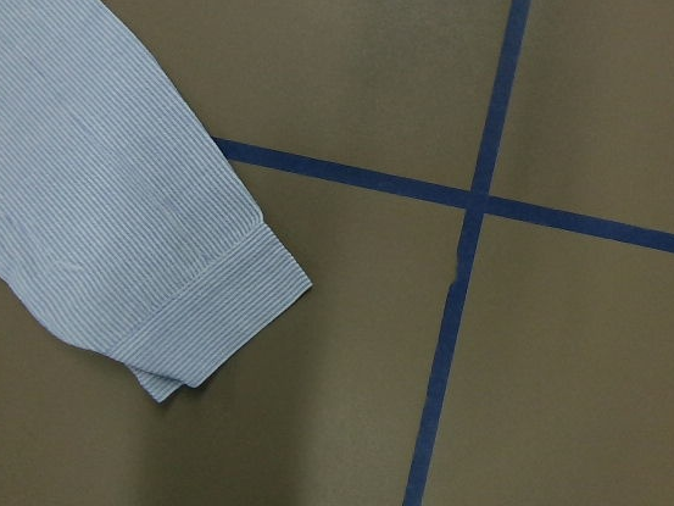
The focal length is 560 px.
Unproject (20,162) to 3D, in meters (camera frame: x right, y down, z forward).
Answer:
(-0.171, -0.049, 0.310)

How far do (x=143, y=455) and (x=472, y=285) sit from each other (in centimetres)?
20.0

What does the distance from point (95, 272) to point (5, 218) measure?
0.058m

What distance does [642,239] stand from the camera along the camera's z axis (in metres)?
0.296

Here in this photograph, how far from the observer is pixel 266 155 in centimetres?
30.4

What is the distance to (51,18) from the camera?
1.008 ft

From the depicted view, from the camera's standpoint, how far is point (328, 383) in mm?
305

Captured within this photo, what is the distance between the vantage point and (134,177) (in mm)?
307

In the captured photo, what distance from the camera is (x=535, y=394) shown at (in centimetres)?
30.0

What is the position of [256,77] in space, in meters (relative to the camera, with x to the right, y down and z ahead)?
(-0.043, -0.094, 0.304)

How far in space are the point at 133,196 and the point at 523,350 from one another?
0.226m

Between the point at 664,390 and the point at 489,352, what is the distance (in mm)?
97

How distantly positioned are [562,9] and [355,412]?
0.798ft

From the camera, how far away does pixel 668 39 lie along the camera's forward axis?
0.294 m

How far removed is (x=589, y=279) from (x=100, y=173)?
269 millimetres

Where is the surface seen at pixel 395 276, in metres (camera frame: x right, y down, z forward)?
(0.032, 0.012, 0.302)

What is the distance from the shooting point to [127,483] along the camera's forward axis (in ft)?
1.016

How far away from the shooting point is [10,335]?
1.028 feet
